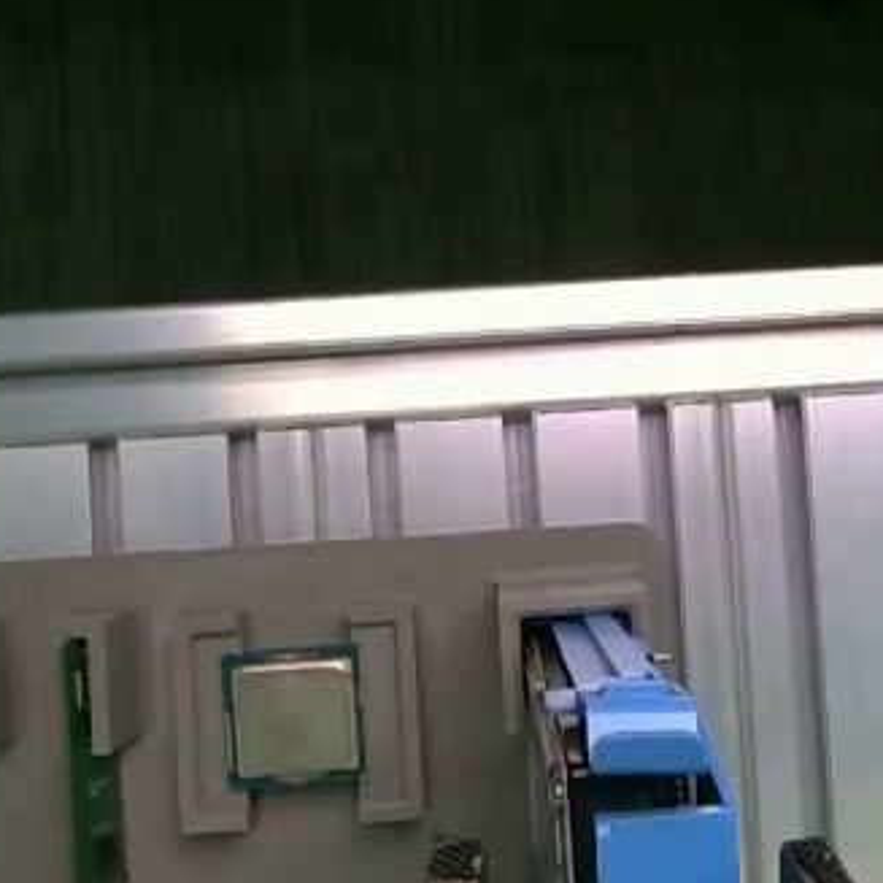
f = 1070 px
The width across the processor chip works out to 3.4 cm.
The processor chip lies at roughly 28.4 cm from the camera.
